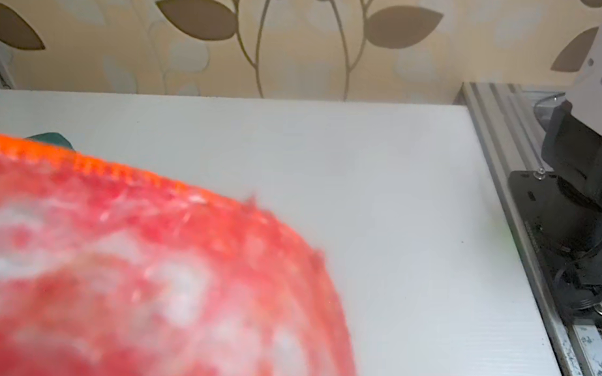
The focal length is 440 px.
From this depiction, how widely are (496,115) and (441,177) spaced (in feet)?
0.558

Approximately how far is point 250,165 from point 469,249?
0.273 m

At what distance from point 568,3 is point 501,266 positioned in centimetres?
40.7

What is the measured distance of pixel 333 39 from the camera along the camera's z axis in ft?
2.186

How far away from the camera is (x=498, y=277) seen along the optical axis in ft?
1.345

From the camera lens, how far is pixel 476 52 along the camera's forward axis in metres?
0.658

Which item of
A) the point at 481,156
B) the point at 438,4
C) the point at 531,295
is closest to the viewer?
the point at 531,295

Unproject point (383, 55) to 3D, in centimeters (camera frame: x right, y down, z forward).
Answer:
(12.9, -18.7, 67.5)

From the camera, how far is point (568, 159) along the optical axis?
0.353 metres

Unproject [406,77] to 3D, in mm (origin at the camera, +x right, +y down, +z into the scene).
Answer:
(170, -161, 693)

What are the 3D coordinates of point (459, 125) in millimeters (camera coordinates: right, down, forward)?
(222, -80, 596)

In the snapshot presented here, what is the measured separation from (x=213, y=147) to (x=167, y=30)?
218mm

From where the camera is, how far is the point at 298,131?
0.591m

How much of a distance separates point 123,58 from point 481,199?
1.840 feet

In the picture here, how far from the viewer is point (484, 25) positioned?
63.2cm

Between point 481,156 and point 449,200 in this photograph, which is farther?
point 481,156

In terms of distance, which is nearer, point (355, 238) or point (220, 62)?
point (355, 238)

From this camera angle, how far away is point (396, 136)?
0.578 metres

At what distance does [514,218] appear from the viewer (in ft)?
1.529

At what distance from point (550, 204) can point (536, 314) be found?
0.106 metres

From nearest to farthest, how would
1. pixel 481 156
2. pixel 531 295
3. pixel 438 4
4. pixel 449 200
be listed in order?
pixel 531 295, pixel 449 200, pixel 481 156, pixel 438 4

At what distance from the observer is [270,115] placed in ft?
2.030

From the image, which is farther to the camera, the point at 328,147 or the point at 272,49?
the point at 272,49
